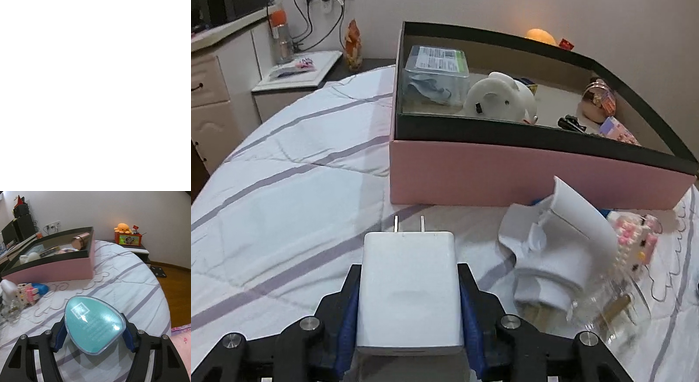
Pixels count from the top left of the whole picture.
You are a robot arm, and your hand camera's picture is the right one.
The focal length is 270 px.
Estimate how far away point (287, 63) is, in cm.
101.0
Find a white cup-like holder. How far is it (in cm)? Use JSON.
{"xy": [558, 255], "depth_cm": 10.2}
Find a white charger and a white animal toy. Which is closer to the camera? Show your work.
White charger: at (409, 290), depth ~ 9.2 cm
White animal toy: at (500, 100), depth ~ 16.5 cm
Compare the depths: 9.2 < 16.5
Closer to the camera: white charger
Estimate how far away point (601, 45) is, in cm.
96.6
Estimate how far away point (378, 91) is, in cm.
25.8
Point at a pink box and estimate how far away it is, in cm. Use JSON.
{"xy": [535, 172], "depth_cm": 14.1}
